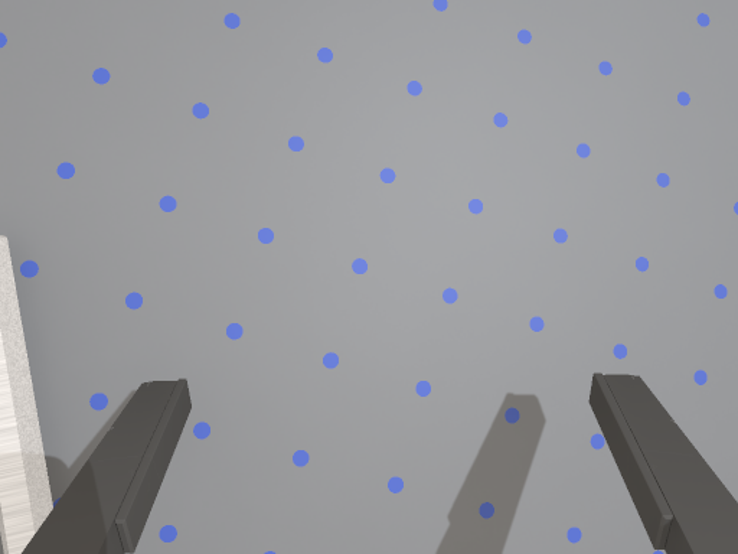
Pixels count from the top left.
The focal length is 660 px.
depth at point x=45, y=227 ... 133 millimeters
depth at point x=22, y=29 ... 135 millimeters
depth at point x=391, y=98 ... 147 millimeters
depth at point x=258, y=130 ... 142 millimeters
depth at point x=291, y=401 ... 138 millimeters
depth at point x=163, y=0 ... 141 millimeters
